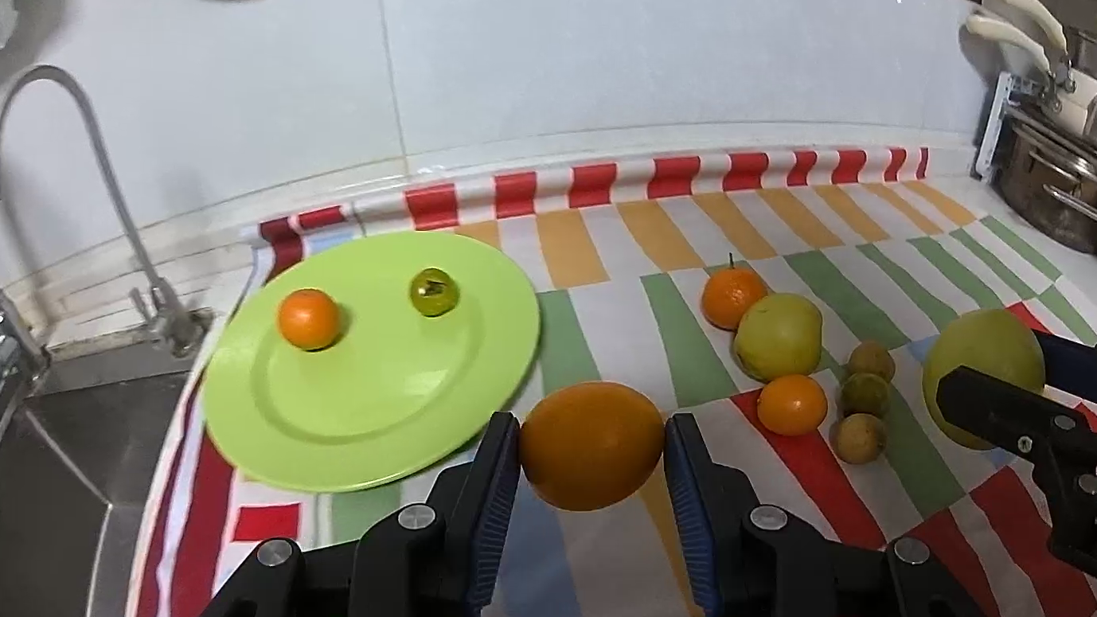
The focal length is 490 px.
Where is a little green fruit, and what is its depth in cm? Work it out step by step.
Position in the image: (435, 293)
Edge pixels: (416, 276), (451, 311)
Apparent size = √((451 − 416)² + (311 − 276)²) = 49 px
Physical size ≈ 3.1 cm
Depth = focal length × physical size ÷ apparent size = 490 × 3.1 ÷ 49 = 31.0 cm
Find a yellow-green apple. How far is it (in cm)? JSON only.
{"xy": [778, 337], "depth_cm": 23.4}
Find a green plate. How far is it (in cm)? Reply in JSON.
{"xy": [359, 399], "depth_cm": 24.4}
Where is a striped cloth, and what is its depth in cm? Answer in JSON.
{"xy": [566, 590], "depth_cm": 17.1}
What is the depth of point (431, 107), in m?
0.35
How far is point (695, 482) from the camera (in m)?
0.09
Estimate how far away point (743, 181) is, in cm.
43.8
